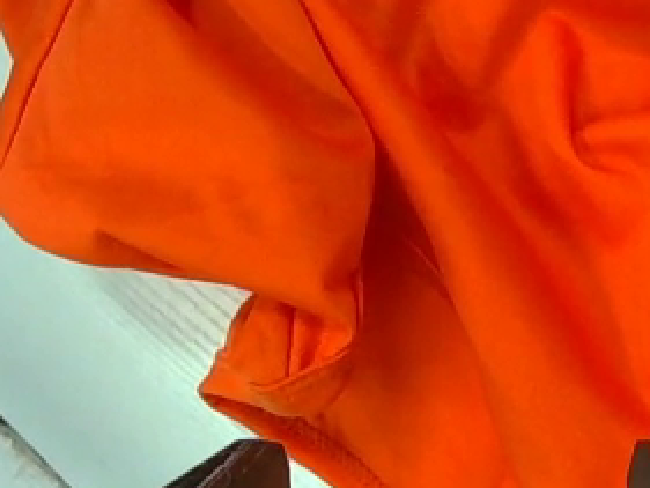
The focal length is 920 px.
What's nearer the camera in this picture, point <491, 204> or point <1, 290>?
point <491, 204>
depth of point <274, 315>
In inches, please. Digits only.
10.3
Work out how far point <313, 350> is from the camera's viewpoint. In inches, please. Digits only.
9.9
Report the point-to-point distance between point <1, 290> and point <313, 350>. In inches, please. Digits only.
6.4
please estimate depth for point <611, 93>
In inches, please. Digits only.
10.6
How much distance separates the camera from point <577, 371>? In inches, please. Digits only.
9.8
